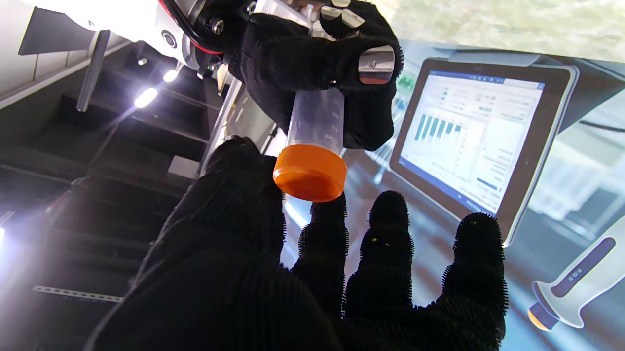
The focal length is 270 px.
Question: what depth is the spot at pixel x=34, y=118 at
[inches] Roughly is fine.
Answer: 120 inches.

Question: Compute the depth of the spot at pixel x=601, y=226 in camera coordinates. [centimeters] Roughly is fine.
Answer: About 43 centimeters from the camera.

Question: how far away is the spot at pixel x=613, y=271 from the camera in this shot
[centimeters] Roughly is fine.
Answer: Roughly 41 centimeters.

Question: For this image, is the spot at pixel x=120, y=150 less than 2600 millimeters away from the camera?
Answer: no

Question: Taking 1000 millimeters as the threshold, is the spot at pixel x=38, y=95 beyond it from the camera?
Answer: yes

